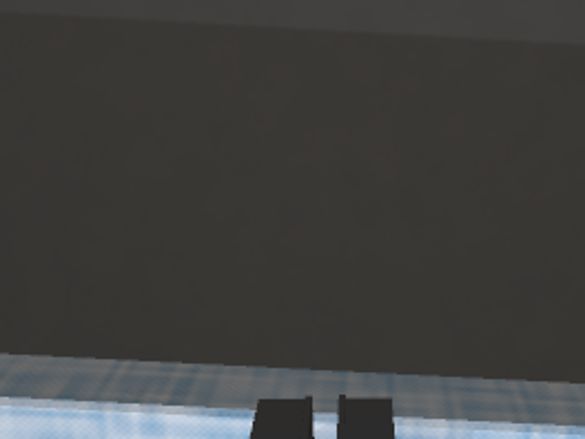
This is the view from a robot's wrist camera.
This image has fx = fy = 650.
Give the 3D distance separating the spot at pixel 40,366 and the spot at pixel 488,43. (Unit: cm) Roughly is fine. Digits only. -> 73
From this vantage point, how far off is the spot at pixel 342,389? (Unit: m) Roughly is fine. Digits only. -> 0.22
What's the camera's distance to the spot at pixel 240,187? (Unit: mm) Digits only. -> 921
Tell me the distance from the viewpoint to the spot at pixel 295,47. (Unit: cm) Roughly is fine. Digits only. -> 85
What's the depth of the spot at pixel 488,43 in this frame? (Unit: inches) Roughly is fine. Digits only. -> 32
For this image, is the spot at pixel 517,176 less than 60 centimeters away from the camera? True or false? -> false
